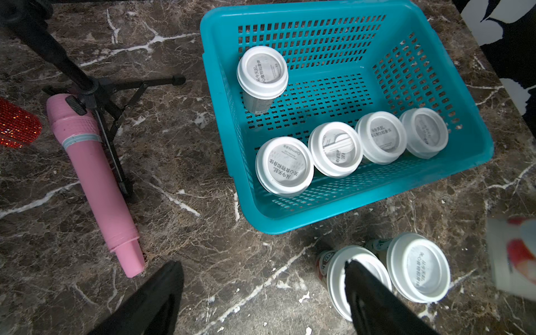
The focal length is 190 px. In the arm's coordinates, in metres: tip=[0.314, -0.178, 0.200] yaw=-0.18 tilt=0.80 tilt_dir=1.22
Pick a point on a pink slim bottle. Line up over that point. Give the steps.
Pink slim bottle: at (95, 180)
Spot straight below the gripper: (241, 243)
Gap right in the image ≈ -0.180 m
Gap up in the image ≈ 0.072 m
Image right, in the arm's axes = (cos(yaw), sin(yaw)) = (cos(-0.18), sin(-0.18)) = (0.984, -0.179)
Image up, in the arm's axes = (-sin(yaw), cos(yaw)) = (0.179, 0.984)
Move = gap right · image right + gap up · image up = -0.180 · (0.984, -0.179) + 0.072 · (0.179, 0.984) = (-0.164, 0.103) m
New position = tip + move = (0.314, -0.178) + (-0.164, 0.103) = (0.150, -0.075) m
Distance to move = √((-0.164)² + 0.103²) = 0.194 m
Already lined up (within 0.02 m)? 0.194 ≥ 0.02, so no
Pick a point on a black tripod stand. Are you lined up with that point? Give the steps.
Black tripod stand: at (107, 101)
Spot straight below the gripper: (241, 243)
Gap right in the image ≈ -0.171 m
Gap up in the image ≈ 0.159 m
Image right, in the arm's axes = (cos(yaw), sin(yaw)) = (cos(-0.18), sin(-0.18)) = (0.984, -0.179)
Image up, in the arm's axes = (-sin(yaw), cos(yaw)) = (0.179, 0.984)
Move = gap right · image right + gap up · image up = -0.171 · (0.984, -0.179) + 0.159 · (0.179, 0.984) = (-0.140, 0.187) m
New position = tip + move = (0.314, -0.178) + (-0.140, 0.187) = (0.174, 0.009) m
Distance to move = √((-0.140)² + 0.187²) = 0.234 m
Lined up (within 0.02 m)? 0.234 ≥ 0.02, so no
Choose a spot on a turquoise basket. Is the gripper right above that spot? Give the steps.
Turquoise basket: at (318, 12)
Spot straight below the gripper: (241, 243)
Gap right in the image ≈ 0.095 m
Gap up in the image ≈ 0.292 m
Image right, in the arm's axes = (cos(yaw), sin(yaw)) = (cos(-0.18), sin(-0.18)) = (0.984, -0.179)
Image up, in the arm's axes = (-sin(yaw), cos(yaw)) = (0.179, 0.984)
Move = gap right · image right + gap up · image up = 0.095 · (0.984, -0.179) + 0.292 · (0.179, 0.984) = (0.146, 0.270) m
New position = tip + move = (0.314, -0.178) + (0.146, 0.270) = (0.460, 0.092) m
Distance to move = √(0.146² + 0.270²) = 0.307 m
Lined up (within 0.02 m)? 0.307 ≥ 0.02, so no
